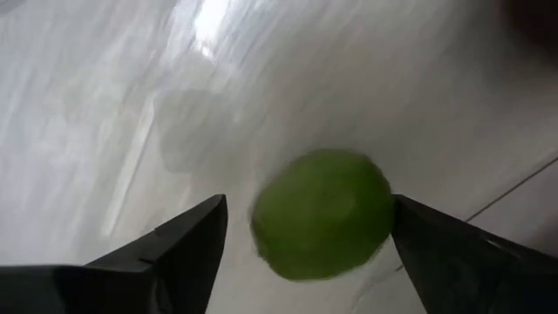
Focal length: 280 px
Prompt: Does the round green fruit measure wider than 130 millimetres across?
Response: No.

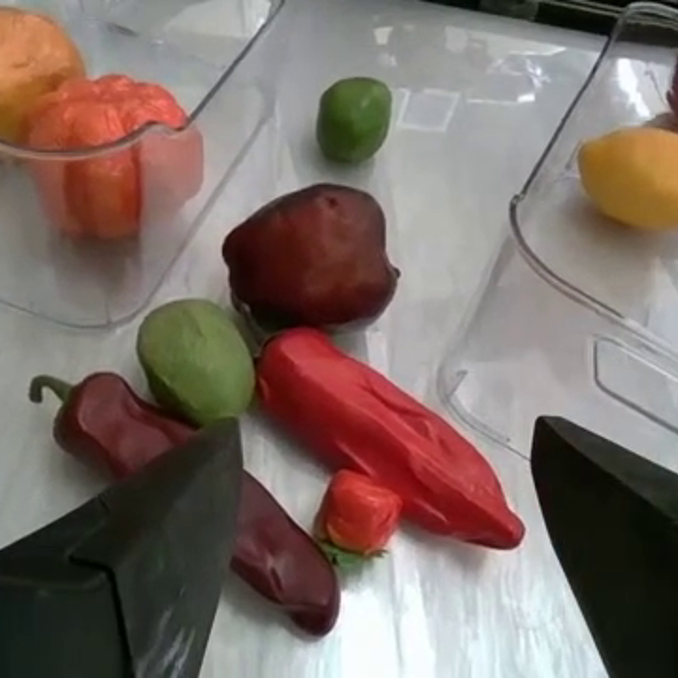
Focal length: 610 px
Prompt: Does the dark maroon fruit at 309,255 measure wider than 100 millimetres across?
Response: No.

